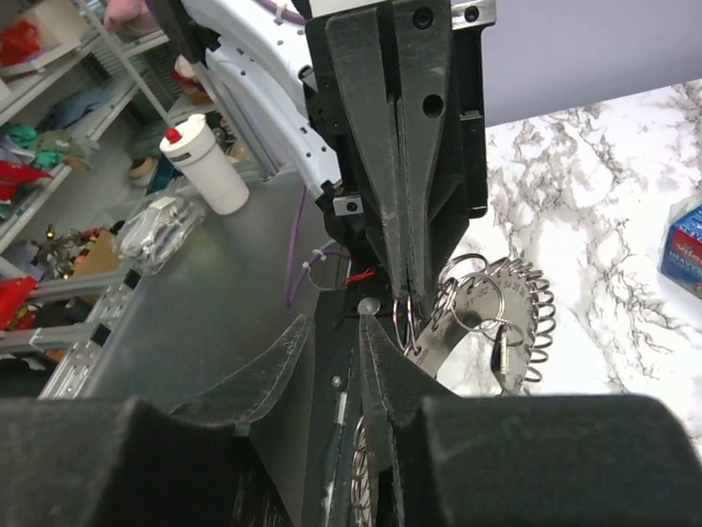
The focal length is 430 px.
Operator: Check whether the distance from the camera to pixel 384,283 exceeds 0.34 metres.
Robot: yes
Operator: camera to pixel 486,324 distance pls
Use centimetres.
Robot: 17.1 centimetres
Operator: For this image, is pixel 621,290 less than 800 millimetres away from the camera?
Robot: yes
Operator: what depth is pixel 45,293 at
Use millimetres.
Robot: 838 millimetres
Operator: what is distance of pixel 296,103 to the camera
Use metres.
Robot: 0.363 metres
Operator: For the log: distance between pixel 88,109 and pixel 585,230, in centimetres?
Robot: 263.8 centimetres
